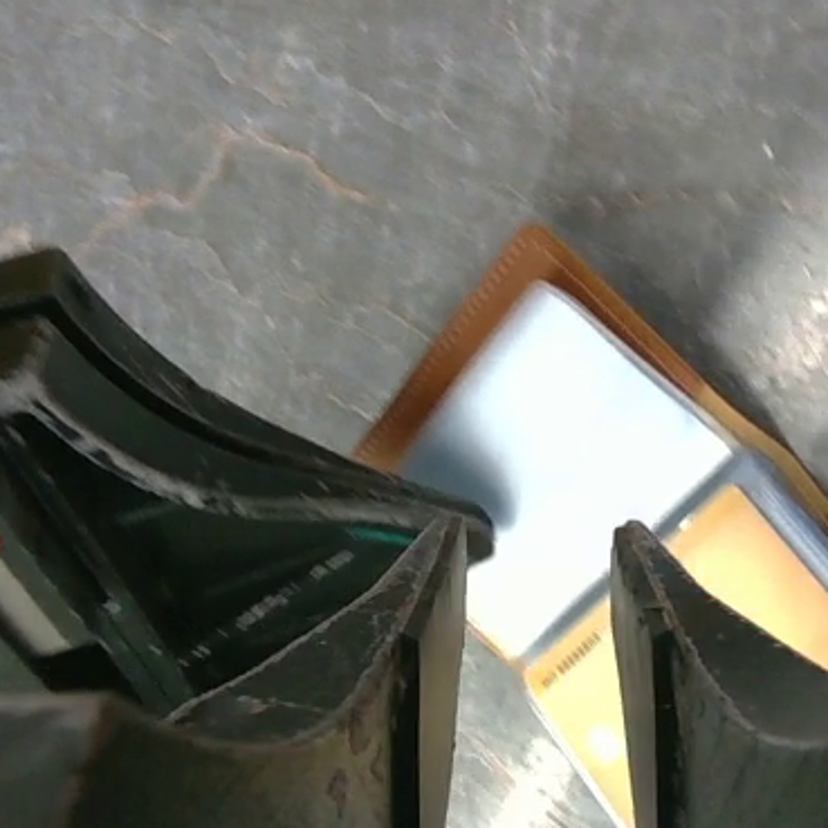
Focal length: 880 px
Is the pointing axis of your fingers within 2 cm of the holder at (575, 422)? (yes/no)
no
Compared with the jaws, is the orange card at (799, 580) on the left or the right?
right
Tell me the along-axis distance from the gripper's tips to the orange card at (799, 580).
1.7 cm
